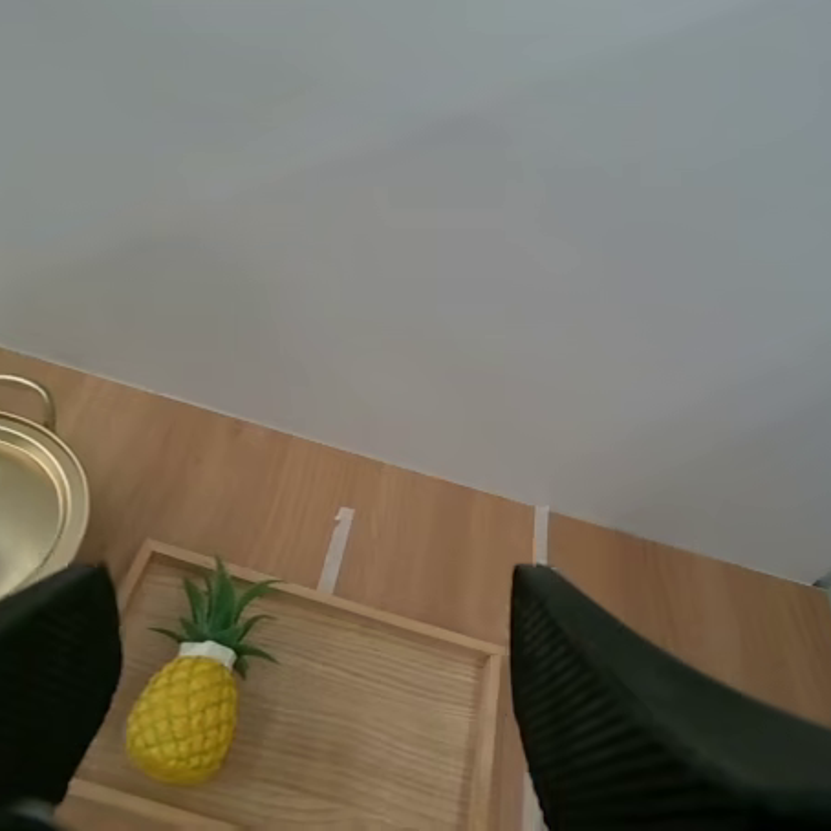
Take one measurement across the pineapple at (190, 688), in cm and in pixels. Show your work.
Physical size ≈ 10.9 cm
Endpoints: (148, 774), (238, 594)
Size in pixels = √((238 - 148)² + (774 - 594)²) = 201 px
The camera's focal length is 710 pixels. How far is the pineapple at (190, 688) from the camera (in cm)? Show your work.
Depth = focal length × physical size / size in pixels = 710 × 10.9 / 201 = 38.5 cm
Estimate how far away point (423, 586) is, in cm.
54.1
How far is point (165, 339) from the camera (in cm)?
56.2
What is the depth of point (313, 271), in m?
0.490
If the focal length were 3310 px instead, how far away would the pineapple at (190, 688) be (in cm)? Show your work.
Depth = focal length × physical size / size in pixels = 3310 × 10.9 / 201 = 179.5 cm
